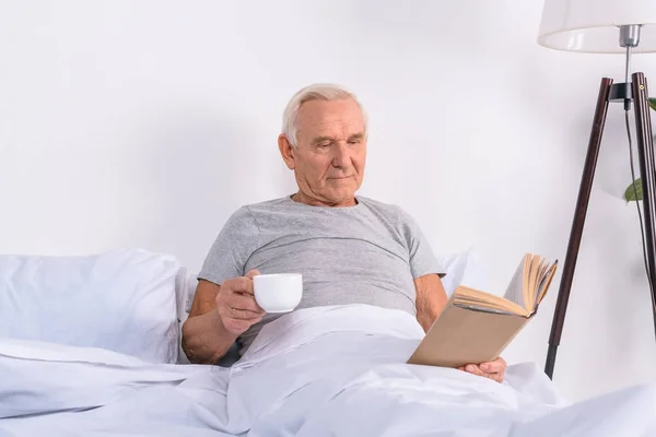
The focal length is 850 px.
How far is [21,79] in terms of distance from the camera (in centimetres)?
236

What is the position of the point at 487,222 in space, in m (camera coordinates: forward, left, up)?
(2.79, -0.52, -0.01)

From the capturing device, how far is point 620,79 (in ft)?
9.42

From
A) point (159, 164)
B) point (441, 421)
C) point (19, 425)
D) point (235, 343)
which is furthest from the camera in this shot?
point (159, 164)

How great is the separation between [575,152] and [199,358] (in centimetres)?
150

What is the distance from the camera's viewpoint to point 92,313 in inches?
77.6

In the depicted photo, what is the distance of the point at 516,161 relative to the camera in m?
2.80

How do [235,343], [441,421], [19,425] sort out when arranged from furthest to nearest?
[235,343]
[19,425]
[441,421]

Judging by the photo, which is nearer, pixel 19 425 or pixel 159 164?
pixel 19 425

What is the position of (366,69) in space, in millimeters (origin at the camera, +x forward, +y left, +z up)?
(2662, -122, 468)

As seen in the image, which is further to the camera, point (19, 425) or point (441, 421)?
point (19, 425)

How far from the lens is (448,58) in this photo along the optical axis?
2.73 meters

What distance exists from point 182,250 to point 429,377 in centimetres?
118

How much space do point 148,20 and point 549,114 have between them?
52.4 inches

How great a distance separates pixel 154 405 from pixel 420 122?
1388mm

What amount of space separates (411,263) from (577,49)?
943mm

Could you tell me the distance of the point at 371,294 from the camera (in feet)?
6.68

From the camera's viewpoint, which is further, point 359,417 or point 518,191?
point 518,191

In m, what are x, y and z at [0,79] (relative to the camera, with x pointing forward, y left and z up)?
(2.35, 0.91, 0.39)

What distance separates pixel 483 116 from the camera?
277 centimetres

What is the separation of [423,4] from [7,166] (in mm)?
1357

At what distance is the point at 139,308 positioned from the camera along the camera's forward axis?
202 centimetres

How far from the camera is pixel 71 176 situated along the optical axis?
94.5 inches
